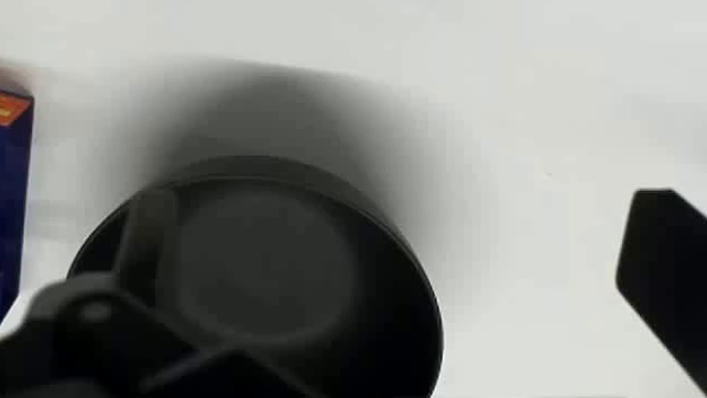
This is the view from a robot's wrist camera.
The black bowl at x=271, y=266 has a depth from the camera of 39.4 centimeters.
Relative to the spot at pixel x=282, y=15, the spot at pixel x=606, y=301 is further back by 5.3 centimeters.
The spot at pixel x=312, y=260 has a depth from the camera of 39.1 centimeters.
